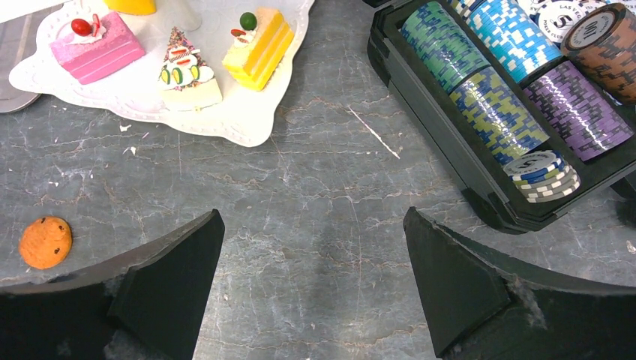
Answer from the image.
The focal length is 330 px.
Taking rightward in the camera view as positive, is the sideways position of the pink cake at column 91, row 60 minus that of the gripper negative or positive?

negative

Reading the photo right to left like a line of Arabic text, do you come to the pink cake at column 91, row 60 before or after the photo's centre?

after

